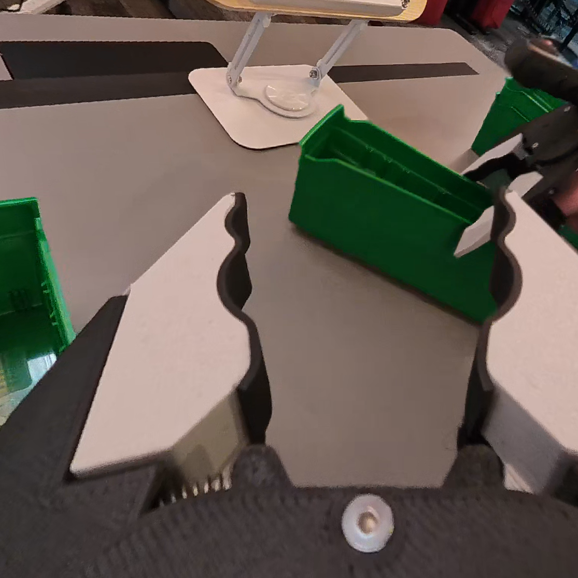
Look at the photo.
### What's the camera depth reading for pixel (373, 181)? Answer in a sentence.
It's roughly 35.7 cm from the lens.

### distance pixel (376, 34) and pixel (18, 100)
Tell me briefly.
About 65.5 cm apart.

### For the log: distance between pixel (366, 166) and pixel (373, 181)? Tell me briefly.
Around 9.5 cm, point to point.

